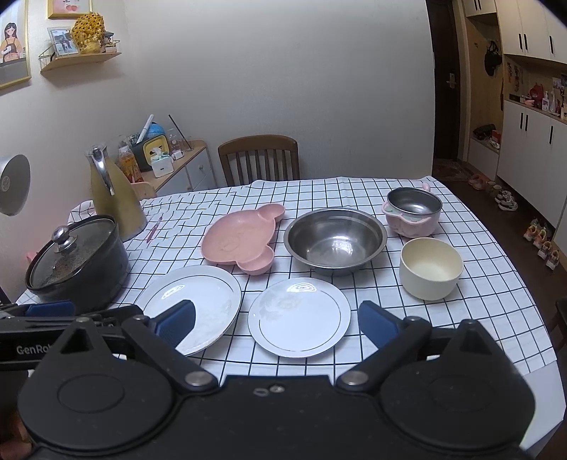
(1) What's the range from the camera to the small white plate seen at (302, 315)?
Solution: 38.8 centimetres
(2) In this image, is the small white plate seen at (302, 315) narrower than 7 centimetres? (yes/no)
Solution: no
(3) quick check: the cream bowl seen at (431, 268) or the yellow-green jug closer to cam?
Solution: the cream bowl
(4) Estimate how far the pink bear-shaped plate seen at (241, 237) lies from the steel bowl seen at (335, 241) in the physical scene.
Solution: 20.7 centimetres
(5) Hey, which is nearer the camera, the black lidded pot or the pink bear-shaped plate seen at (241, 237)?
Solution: the black lidded pot
